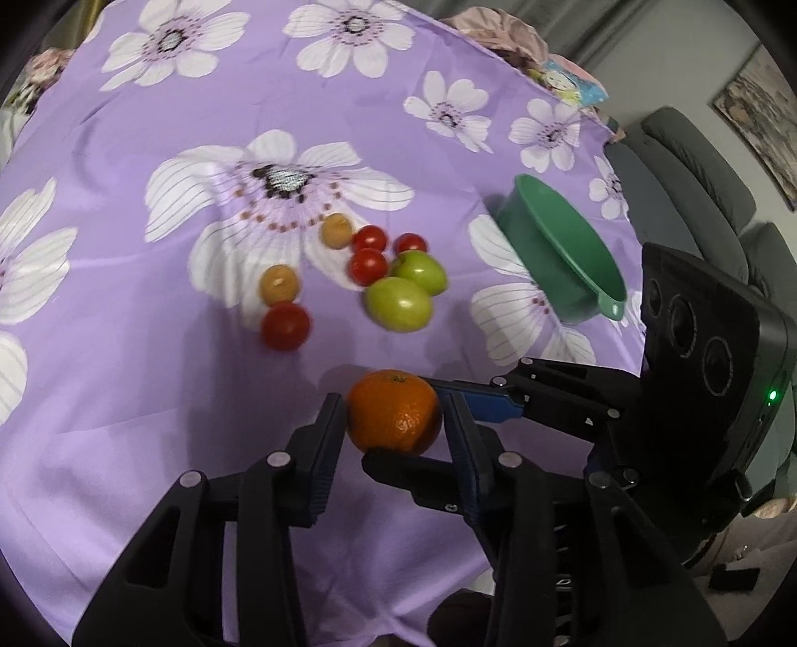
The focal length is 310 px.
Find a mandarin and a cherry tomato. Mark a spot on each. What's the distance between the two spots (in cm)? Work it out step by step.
Mandarin: pixel (393, 416), depth ≈ 11.1 cm
Cherry tomato: pixel (285, 326), depth ≈ 15.9 cm
Gap in the image plane ≈ 6.9 cm
Depth gap = 15.9 - 11.1 = 4.8 cm
Straight-line distance = sqrt(gap in the image plane^2 + depth gap^2) = sqrt(6.9^2 + 4.8^2) = 8.4 cm
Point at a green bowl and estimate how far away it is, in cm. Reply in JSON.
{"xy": [558, 269], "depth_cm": 26.8}
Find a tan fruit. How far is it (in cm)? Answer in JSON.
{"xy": [280, 285], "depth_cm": 17.0}
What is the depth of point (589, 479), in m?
0.066
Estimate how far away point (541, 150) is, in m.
0.666
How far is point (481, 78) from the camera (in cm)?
50.9
